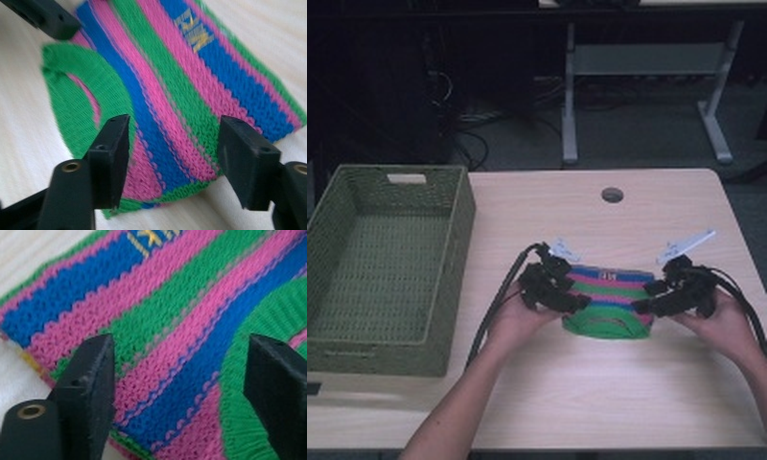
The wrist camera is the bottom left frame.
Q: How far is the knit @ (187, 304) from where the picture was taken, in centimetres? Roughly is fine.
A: Roughly 14 centimeters.
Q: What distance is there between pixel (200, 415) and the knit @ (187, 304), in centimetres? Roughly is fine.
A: About 5 centimeters, straight-line.
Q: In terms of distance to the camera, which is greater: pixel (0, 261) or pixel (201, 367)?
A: Pixel (0, 261) is further away.
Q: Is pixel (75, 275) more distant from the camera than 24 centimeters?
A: No.
